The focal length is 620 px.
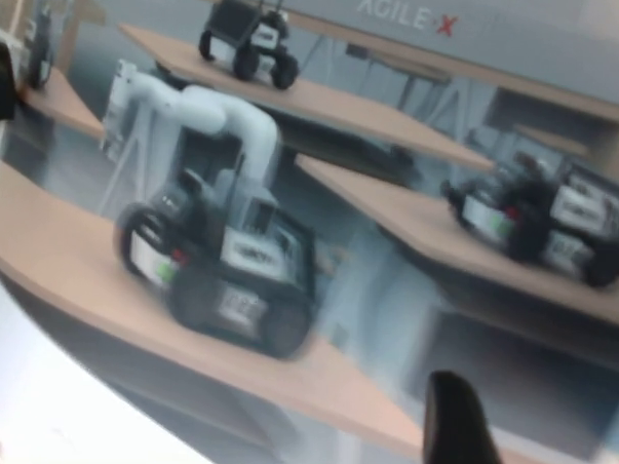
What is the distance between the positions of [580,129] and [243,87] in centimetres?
7.8

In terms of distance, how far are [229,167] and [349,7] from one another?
0.05 metres

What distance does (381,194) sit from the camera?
142mm

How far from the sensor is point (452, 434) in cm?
9.0

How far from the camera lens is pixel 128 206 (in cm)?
17.2

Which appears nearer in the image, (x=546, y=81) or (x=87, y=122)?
(x=546, y=81)

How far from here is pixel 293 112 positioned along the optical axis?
15.0 centimetres

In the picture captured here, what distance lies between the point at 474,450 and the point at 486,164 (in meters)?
0.07

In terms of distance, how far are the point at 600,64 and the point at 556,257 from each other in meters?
0.04

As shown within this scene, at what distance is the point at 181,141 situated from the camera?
0.536 feet

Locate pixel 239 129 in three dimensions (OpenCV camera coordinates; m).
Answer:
(-0.017, -0.025, 0.156)

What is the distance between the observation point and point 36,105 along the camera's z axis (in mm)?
186

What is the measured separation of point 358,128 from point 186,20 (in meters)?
0.06

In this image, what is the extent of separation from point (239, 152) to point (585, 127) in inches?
3.10

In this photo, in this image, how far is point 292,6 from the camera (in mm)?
149

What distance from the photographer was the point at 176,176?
165mm

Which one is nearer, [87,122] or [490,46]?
[490,46]

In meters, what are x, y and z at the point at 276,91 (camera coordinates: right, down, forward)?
(-0.008, -0.034, 0.152)

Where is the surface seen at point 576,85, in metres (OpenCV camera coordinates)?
(0.051, -0.028, 0.122)

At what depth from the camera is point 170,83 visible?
16.4 centimetres
